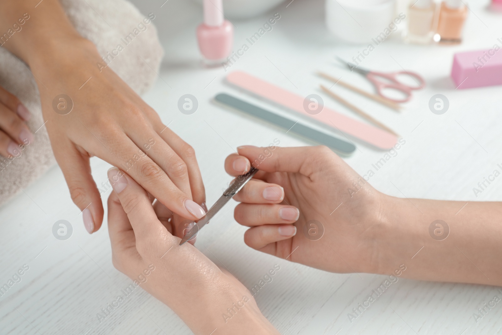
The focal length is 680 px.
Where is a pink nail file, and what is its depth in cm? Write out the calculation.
Location: (321, 116)
Endpoints: (228, 76), (395, 143)
Apparent span = √((395 - 228)² + (143 - 76)²) = 180 px
True span ≈ 15.9 cm
Depth = focal length × true span / apparent span = 680 × 15.9 / 180 = 60.1 cm
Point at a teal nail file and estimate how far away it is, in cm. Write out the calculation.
Location: (286, 124)
Endpoints: (216, 96), (355, 150)
Apparent span = √((355 - 216)² + (150 - 96)²) = 149 px
True span ≈ 12.9 cm
Depth = focal length × true span / apparent span = 680 × 12.9 / 149 = 58.9 cm
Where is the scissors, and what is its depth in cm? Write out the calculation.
Location: (388, 81)
Endpoints: (336, 57), (423, 87)
Apparent span = √((423 - 336)² + (87 - 57)²) = 92 px
True span ≈ 8.5 cm
Depth = focal length × true span / apparent span = 680 × 8.5 / 92 = 62.8 cm
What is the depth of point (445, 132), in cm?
58.1
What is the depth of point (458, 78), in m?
0.615
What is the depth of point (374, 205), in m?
0.477
